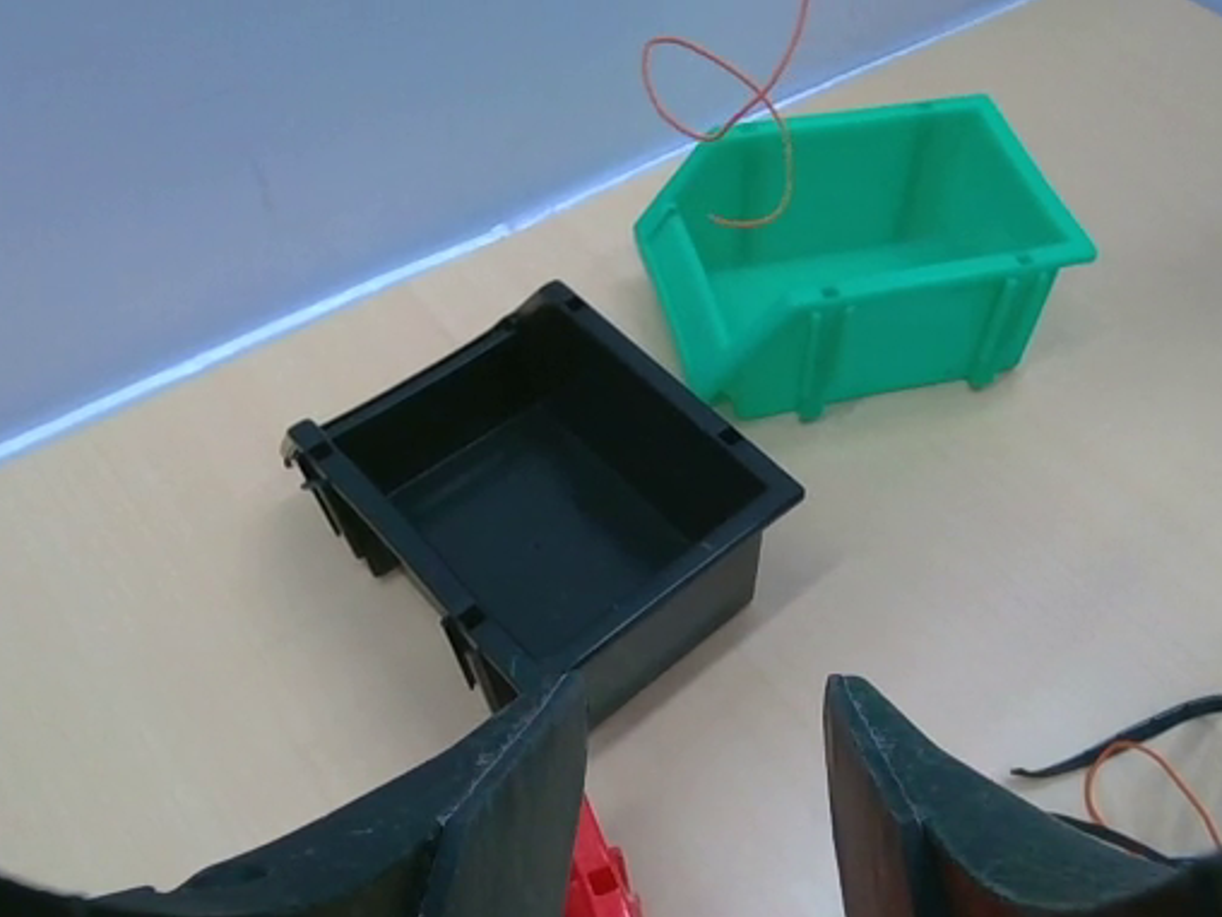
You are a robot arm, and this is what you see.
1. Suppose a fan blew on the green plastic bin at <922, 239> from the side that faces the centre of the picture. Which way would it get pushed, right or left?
right
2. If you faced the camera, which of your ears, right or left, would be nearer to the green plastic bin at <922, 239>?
left
